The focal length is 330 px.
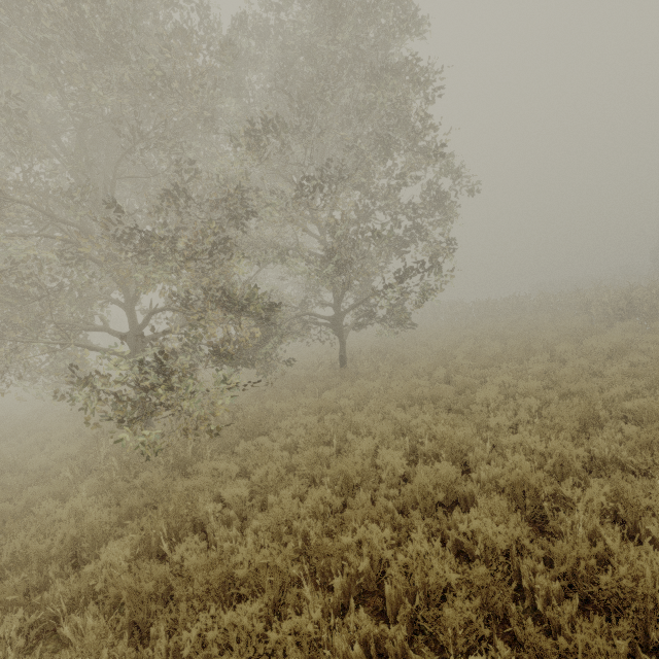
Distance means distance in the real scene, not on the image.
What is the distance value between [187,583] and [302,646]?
1.50 metres

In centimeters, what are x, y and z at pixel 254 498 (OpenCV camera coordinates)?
(-134, 304, 591)

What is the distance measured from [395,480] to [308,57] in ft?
36.5

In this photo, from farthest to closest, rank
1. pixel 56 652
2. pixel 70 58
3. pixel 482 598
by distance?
pixel 70 58, pixel 56 652, pixel 482 598

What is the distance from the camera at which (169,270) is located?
7.23 metres

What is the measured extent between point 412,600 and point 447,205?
1224 centimetres

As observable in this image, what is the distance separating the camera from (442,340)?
18922mm

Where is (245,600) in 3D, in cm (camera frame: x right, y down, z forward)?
(-101, 325, 395)

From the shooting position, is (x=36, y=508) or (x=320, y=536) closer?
(x=320, y=536)

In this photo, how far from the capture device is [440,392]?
890 centimetres

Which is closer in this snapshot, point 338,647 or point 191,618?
point 338,647

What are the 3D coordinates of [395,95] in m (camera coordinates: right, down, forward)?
(1.87, -6.61, 9.30)

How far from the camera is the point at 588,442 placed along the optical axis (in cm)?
591

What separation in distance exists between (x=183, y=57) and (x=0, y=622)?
986 centimetres

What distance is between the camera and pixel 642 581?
9.90ft

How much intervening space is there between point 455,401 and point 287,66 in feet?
36.0

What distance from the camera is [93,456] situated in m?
8.14

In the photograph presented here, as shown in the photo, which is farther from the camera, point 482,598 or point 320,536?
point 320,536

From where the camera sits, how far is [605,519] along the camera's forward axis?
398 cm

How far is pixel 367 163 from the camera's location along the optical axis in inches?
434

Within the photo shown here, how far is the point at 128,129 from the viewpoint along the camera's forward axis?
10.3m

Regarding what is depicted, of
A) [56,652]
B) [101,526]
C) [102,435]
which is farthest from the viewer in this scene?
[102,435]

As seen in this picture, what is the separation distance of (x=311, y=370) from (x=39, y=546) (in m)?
11.6
